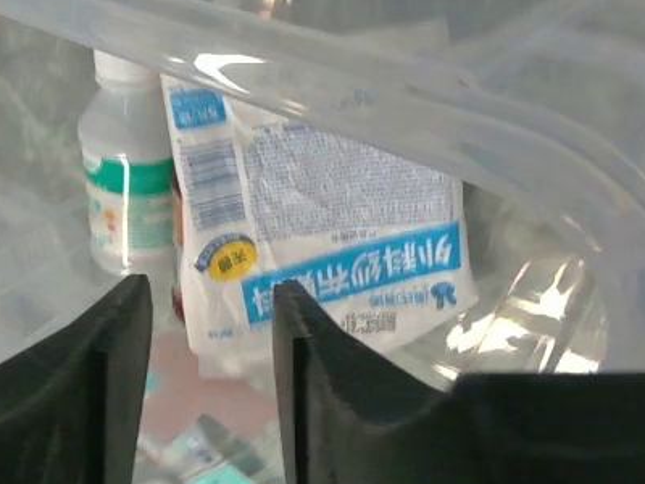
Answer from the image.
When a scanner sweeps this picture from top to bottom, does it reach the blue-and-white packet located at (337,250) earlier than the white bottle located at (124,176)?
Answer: no
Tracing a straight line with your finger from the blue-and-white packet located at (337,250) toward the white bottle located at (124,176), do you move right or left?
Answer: left
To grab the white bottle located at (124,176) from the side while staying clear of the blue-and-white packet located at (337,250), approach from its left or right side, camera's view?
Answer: left
